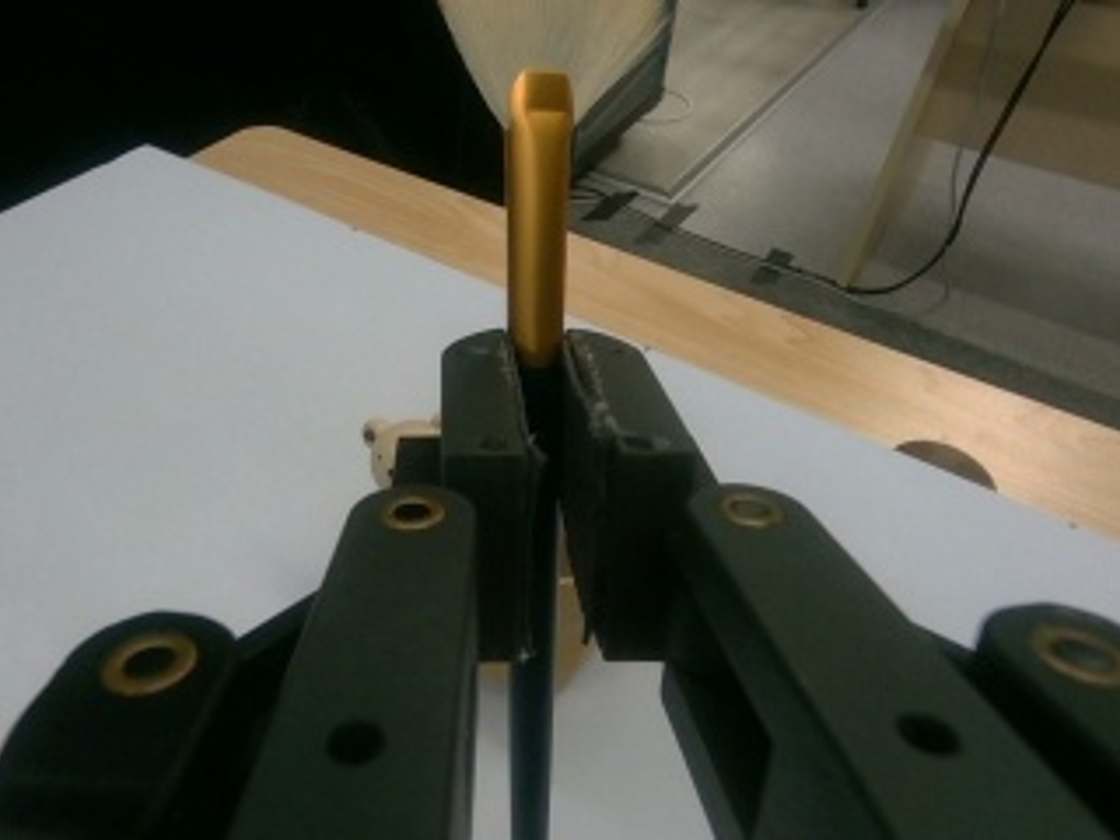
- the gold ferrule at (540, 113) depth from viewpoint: 87 mm
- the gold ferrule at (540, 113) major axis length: 36 mm
